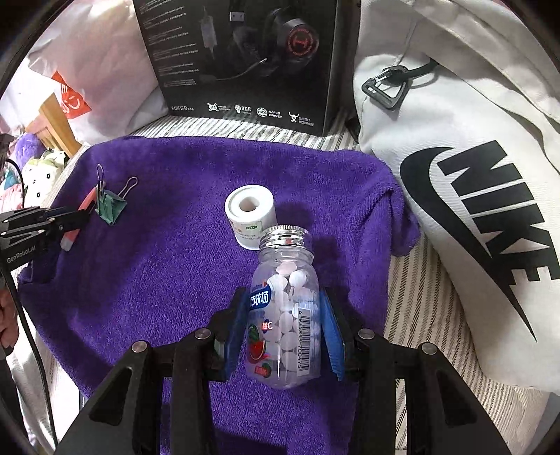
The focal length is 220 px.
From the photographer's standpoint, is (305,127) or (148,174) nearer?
(148,174)

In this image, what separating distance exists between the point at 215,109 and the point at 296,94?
0.101 metres

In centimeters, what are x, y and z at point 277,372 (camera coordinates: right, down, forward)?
(-0.3, 5.6, 7.7)

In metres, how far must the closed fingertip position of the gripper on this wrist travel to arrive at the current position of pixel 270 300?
0.042

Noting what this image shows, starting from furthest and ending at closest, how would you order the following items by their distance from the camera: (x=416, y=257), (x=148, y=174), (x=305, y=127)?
(x=305, y=127) → (x=148, y=174) → (x=416, y=257)

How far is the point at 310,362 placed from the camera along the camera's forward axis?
83mm

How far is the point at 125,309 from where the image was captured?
0.120 m

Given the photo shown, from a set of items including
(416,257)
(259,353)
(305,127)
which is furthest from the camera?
(305,127)

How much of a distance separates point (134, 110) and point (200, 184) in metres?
0.183

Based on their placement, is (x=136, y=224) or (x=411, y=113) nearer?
(x=411, y=113)

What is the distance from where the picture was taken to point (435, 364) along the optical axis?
5.2cm

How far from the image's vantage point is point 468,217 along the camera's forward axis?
87 mm

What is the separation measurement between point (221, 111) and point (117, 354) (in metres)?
0.255

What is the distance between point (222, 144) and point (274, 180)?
48mm

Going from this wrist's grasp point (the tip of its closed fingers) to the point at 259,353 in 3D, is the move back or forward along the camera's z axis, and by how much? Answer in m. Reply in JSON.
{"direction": "back", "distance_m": 0.047}

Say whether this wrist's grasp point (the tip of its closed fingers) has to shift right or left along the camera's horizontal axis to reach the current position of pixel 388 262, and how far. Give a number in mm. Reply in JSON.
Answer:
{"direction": "right", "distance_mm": 53}

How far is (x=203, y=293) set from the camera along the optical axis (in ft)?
0.419

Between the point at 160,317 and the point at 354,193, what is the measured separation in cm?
15.3

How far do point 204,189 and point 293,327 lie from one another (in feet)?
0.425

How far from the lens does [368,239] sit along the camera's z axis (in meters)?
0.115

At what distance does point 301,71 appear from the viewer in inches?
5.51

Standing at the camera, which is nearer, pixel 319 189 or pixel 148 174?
pixel 319 189

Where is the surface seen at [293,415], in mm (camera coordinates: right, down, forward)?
(5, 102, 93)

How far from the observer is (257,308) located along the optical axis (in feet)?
0.301

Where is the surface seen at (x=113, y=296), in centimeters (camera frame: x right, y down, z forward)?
(-13.4, 4.6, 12.4)

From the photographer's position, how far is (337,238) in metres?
0.140

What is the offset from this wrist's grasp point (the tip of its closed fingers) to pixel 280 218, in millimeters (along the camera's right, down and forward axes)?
(-4, -50, 20)
